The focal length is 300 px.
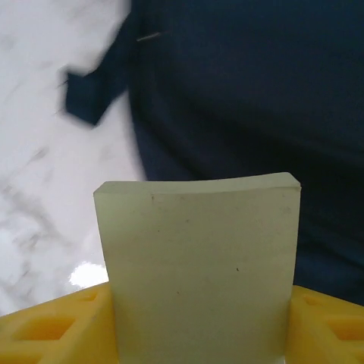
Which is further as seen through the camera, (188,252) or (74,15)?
(74,15)

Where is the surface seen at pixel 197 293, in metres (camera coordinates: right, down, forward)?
(0.004, 0.029, 0.077)

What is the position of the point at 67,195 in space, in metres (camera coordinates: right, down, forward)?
(-0.094, 0.011, 0.248)

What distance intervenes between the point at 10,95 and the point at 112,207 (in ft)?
0.768

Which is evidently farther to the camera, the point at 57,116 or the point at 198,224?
the point at 57,116

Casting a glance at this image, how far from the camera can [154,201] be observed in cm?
7.2

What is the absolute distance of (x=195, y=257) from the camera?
0.074m

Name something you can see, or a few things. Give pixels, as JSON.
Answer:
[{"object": "backpack", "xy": [299, 114]}]

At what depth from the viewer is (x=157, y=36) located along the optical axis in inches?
8.78

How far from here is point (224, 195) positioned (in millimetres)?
69

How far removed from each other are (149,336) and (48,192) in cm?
20.0

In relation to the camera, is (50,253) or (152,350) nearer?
(152,350)

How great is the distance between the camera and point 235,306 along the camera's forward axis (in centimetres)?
7.8

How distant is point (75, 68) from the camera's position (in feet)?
0.794

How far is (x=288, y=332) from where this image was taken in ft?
0.268

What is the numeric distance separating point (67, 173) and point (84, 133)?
0.115 feet

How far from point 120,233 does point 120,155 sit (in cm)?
16.8

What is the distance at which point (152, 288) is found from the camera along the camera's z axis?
7.8 centimetres
